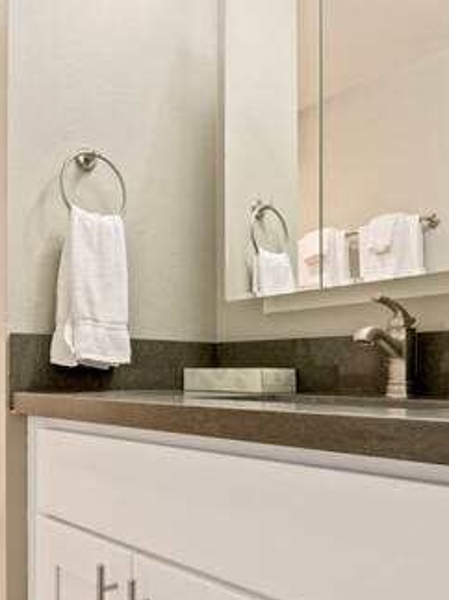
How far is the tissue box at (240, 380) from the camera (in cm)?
136.8
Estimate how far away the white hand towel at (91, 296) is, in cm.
137.4
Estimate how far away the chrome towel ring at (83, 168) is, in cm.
144.9
